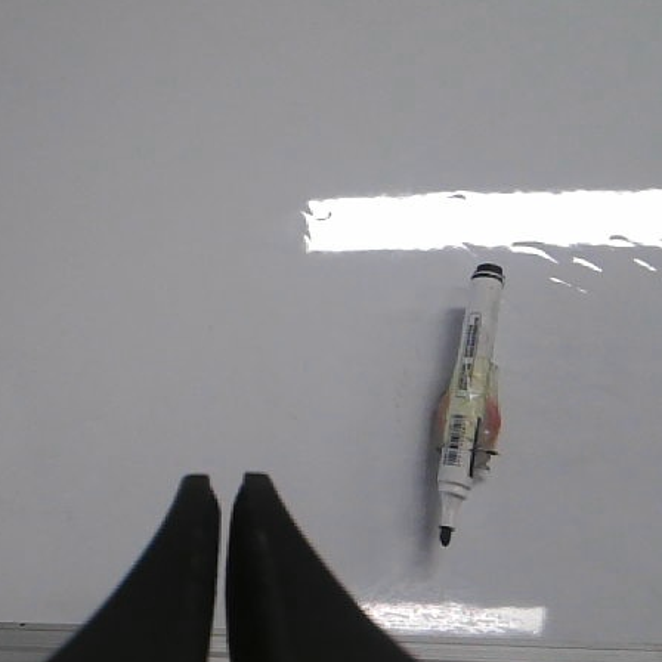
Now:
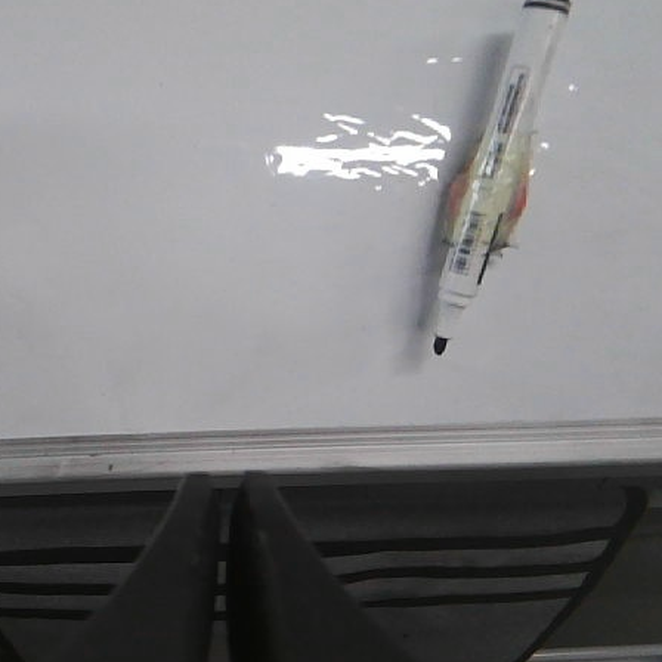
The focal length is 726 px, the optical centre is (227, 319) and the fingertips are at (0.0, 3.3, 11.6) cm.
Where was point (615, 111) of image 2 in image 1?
[557, 363]
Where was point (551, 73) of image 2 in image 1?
[500, 323]
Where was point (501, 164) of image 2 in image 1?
[471, 378]
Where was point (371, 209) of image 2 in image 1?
[374, 427]
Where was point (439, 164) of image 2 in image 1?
[426, 398]
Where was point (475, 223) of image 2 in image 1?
[459, 423]
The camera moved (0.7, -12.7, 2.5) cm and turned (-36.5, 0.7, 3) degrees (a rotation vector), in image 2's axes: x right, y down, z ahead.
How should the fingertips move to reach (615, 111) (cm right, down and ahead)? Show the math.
Match in image 1: (557, 363)
Lens distortion: small
Corrected for the turn = (557, 363) rotated by (36.5, -0.7, -3) degrees = (599, -175)
Disparity in y = -175 - 111 = -286 px
Pixels from centre = -175 - 319 = -494 px
Depth = (focal length * move down - pixels from centre * move ahead) / disparity = (726 * (-12.7) - (-494) * 2.5) / (-286) = (-9220.2 - (-1235)) / (-286) = -7985.2 / (-286) = 27.9 cm
Right of the camera: about 14.7 cm
Down from the camera: about -7.9 cm
Offset = (right, down, depth) - fingertips = (14.7, -7.9, 27.9) - (0.0, 3.3, 11.6) = (14.7, -11.2, 16.3) cm
If I closed now, would that point be between the fingertips? no
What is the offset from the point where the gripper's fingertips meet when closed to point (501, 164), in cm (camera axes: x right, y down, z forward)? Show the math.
Match in image 1: (471, 378)
Lens distortion: small
Corrected for the turn = (471, 378) rotated by (36.5, -0.7, -3) degrees = (493, -148)
Disparity in y = -148 - 164 = -312 px
Pixels from centre = -148 - 319 = -467 px
Depth = (focal length * move down - pixels from centre * move ahead) / disparity = (726 * (-12.7) - (-467) * 2.5) / (-312) = (-9220.2 - (-1167.5)) / (-312) = -8052.7 / (-312) = 25.8 cm
Right of the camera = (x - centre x) * depth / focal length = (501 - 227) * 25.8 / 726 = 9.7 cm
Down from the camera = (y - centre y) * depth / focal length = (164 - 319) * 25.8 / 726 = -5.5 cm
Offset = (right, down, depth) - fingertips = (9.7, -5.5, 25.8) - (0.0, 3.3, 11.6) = (9.7, -8.8, 14.2) cm
If I closed now, would that point be between the fingertips? no
